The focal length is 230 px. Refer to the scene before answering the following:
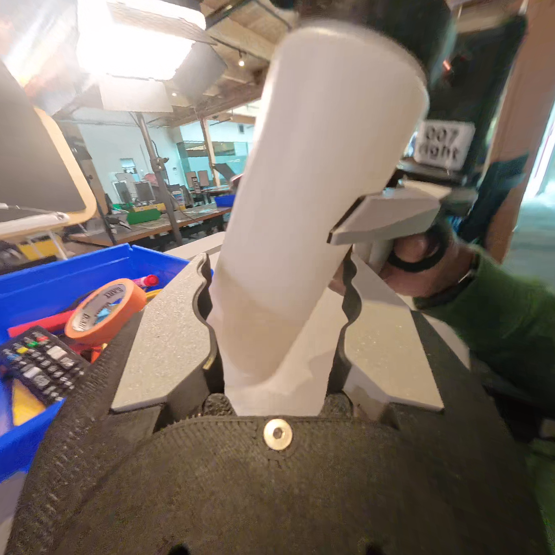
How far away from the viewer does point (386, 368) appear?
0.223 feet

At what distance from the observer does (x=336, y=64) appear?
7.4 cm

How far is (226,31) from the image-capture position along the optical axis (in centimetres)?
390.7

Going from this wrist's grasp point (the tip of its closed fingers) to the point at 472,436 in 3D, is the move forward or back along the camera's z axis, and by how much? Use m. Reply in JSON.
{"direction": "back", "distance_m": 0.099}

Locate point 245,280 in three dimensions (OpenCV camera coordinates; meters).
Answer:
(-0.016, 0.001, 0.114)

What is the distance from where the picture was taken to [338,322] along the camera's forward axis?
319 mm

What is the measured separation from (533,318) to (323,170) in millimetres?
263

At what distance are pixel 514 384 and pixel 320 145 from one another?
33.4cm

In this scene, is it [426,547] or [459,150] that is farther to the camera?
[459,150]

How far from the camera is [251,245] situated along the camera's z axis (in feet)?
0.355

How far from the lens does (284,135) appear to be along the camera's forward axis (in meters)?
0.089

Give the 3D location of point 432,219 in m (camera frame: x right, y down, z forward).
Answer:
(0.078, -0.029, 0.117)

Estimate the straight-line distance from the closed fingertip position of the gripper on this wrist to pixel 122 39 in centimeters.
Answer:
64.4

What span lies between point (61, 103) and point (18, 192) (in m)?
5.246

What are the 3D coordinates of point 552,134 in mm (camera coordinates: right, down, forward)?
(4349, -2267, 3686)

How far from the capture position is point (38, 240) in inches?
57.48

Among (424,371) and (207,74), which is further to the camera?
(207,74)

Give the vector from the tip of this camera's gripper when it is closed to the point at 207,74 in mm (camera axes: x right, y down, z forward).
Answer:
(-172, -482, 421)

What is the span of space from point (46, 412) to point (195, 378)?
7.90 inches

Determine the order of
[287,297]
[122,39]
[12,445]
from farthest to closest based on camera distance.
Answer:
[122,39], [12,445], [287,297]

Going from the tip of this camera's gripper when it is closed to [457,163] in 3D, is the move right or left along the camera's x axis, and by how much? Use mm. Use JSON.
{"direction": "right", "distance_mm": 134}

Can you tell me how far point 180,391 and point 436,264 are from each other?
204 millimetres

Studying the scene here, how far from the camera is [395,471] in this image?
4.5 cm

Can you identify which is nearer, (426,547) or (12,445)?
(426,547)

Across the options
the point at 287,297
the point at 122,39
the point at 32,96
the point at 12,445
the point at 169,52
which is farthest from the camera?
the point at 32,96

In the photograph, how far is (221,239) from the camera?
808mm

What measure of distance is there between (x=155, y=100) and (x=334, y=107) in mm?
814
